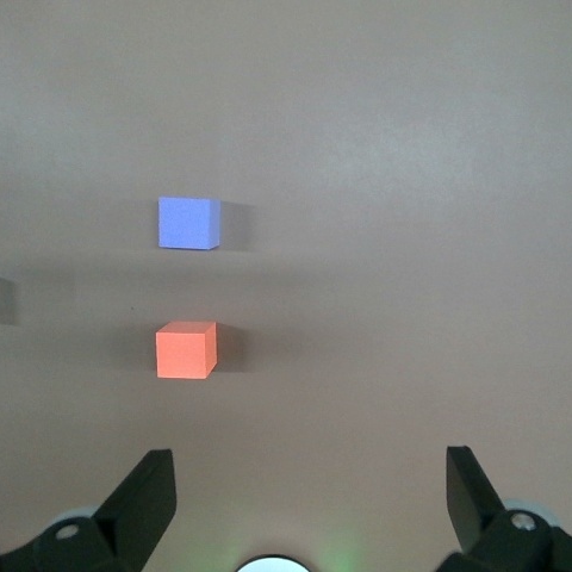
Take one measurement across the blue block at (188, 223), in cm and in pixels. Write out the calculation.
Real span ≈ 6.0 cm
Edges: (188, 248), (190, 198)
Span in pixels = √((190 - 188)² + (248 - 198)²) = 50 px
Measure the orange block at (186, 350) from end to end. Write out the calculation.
Real span ≈ 7.5 cm
Edges: (156, 350), (216, 350)
Span in pixels = 216 - 156 = 60 px
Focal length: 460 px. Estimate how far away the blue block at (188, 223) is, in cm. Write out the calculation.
Depth = focal length · real span / span in pixels = 460 · 6.0 / 50 = 55.2 cm
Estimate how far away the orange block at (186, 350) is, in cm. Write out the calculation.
Depth = focal length · real span / span in pixels = 460 · 7.5 / 60 = 57.5 cm
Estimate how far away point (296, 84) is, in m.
0.58
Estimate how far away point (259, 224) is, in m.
0.61
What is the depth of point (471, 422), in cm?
67.4
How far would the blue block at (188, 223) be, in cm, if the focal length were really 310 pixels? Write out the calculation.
Depth = focal length · real span / span in pixels = 310 · 6.0 / 50 = 37.2 cm
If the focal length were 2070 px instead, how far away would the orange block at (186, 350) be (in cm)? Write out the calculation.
Depth = focal length · real span / span in pixels = 2070 · 7.5 / 60 = 258.8 cm
